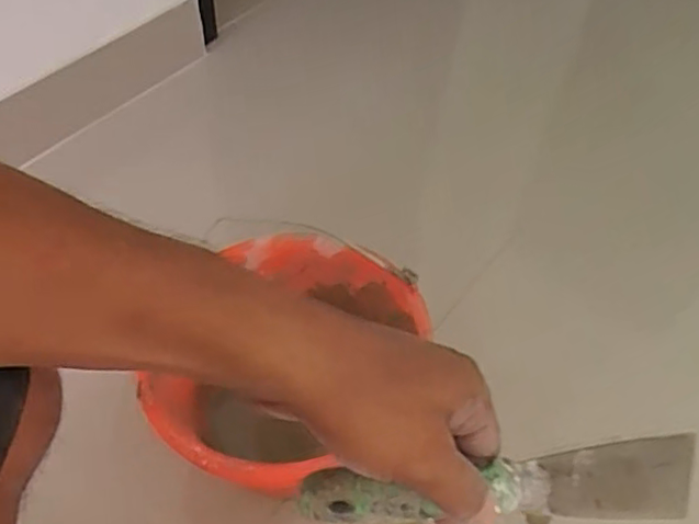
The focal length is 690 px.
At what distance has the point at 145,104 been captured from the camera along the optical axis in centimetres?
103.0

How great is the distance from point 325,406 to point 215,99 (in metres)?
0.981

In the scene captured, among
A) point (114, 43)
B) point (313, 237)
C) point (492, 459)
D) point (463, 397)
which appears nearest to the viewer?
point (463, 397)

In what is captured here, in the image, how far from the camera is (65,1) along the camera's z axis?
677 mm

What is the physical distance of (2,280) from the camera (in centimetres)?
24.9

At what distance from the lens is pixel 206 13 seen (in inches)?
40.94

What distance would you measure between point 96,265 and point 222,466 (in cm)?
29.6

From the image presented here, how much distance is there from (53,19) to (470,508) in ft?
2.071

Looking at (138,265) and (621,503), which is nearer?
(138,265)

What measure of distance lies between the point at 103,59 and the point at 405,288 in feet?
1.785

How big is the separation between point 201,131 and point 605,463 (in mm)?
988

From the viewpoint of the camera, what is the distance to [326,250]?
25.98 inches

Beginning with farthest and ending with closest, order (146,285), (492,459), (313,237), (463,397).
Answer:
(313,237) > (492,459) > (463,397) > (146,285)

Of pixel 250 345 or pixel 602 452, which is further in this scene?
pixel 602 452

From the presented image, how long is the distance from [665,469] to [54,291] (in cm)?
30.0

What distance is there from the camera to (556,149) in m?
1.891

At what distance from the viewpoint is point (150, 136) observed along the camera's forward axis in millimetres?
1093

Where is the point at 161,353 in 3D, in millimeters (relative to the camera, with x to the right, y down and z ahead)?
(-75, 36, 274)

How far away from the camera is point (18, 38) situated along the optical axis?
71.9cm

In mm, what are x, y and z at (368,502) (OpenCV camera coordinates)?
(9, 116, 331)

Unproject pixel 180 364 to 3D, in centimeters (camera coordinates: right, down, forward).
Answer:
(-6.8, 4.1, 27.8)

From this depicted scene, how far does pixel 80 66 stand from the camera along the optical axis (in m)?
0.878
